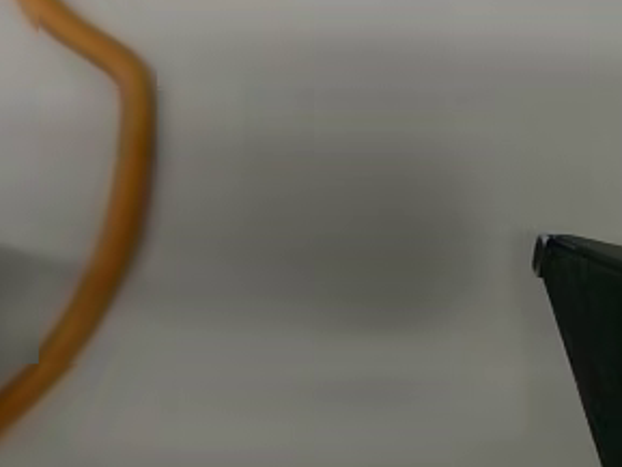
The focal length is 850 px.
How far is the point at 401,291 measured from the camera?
11.2 centimetres

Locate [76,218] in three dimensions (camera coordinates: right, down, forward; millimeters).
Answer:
(-30, -2, 105)

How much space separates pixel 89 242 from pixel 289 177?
0.027 metres

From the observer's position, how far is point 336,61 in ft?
0.363

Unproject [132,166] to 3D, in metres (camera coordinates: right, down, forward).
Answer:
(-0.022, -0.008, 0.104)

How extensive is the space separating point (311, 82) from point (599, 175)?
40 millimetres

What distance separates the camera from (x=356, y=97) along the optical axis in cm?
11.1

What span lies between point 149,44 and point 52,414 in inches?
1.92

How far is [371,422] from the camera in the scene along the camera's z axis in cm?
11.2

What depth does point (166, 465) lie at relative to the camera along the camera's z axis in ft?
0.352

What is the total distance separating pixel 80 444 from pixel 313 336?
0.107 ft

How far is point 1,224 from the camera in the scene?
10.4cm

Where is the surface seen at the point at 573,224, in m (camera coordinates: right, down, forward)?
(0.033, -0.001, 0.116)

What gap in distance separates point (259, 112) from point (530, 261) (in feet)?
0.131

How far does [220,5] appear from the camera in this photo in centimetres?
10.7

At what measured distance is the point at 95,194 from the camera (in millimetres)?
106

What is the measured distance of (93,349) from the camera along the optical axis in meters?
0.105
